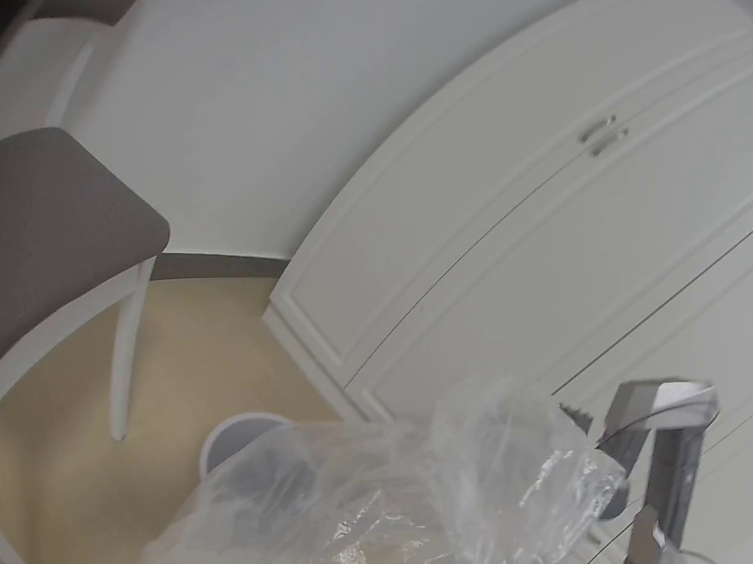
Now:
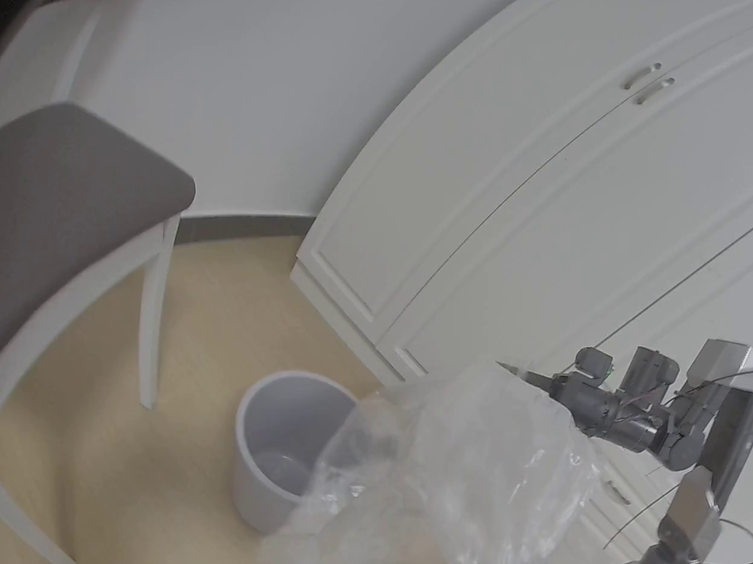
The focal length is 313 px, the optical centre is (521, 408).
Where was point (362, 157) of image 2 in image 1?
[335, 203]
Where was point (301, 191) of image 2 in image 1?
[276, 234]
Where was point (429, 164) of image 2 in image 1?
[397, 214]
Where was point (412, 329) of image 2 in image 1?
[379, 373]
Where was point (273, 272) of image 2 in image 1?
[245, 314]
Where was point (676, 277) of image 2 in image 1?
[632, 320]
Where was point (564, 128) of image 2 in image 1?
[525, 180]
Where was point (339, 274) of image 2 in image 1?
[310, 317]
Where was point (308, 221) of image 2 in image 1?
[282, 264]
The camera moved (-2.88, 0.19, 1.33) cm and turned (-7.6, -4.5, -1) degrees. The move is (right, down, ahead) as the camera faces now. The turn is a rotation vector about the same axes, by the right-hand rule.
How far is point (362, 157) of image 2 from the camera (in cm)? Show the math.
Same point in image 1: (335, 203)
Lens distortion: too large to triangulate
Estimated depth ~ 61.8 cm
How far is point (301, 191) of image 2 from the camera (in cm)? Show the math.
Same point in image 1: (276, 234)
Lens distortion: too large to triangulate
Estimated depth ~ 76.2 cm
